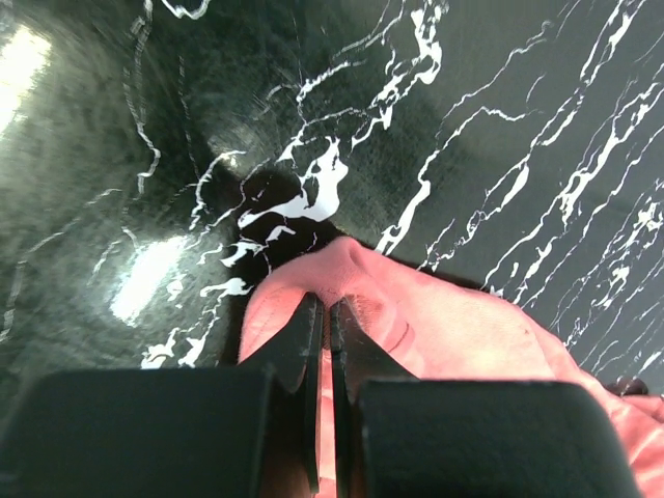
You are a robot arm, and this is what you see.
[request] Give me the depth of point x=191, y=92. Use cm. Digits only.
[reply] 15.1
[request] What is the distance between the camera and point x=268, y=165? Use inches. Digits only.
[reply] 6.9
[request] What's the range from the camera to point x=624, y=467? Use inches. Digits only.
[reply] 1.2
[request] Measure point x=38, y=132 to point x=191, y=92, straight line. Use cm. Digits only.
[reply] 5.3
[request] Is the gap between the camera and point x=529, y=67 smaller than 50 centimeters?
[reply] yes
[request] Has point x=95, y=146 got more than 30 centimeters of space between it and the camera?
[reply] no
